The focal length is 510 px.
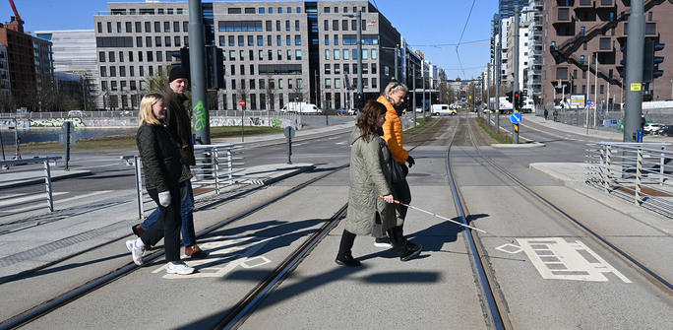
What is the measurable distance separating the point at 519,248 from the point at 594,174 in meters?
7.31

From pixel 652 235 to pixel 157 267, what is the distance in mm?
6128

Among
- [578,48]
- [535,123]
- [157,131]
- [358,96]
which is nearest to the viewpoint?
[157,131]

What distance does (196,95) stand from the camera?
36.7 ft

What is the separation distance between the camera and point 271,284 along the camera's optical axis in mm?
4871

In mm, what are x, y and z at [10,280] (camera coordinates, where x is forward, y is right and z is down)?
(5145, -3264, 1152)

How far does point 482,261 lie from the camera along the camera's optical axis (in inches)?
219

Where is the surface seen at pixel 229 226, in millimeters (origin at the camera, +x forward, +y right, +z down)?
(7609, -1580, 903)

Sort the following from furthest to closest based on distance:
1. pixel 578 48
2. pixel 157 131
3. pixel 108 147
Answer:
pixel 578 48, pixel 108 147, pixel 157 131

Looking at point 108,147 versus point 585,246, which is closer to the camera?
point 585,246

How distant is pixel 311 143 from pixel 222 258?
30.0m

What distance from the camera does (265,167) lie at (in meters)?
16.2

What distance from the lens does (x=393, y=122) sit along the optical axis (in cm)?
562

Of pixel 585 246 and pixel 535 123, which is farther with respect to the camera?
pixel 535 123

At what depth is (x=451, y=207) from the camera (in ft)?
30.0

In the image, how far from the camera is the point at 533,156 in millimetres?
21828

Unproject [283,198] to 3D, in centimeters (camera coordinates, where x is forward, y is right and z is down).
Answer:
(1035, -106, 67)

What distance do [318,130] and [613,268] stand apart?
50241 mm

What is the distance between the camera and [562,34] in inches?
3044

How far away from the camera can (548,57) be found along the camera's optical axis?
79938 mm

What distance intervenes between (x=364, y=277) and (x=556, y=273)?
1913 millimetres

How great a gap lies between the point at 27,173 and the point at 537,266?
17823 millimetres

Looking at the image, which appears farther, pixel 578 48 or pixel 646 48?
pixel 578 48
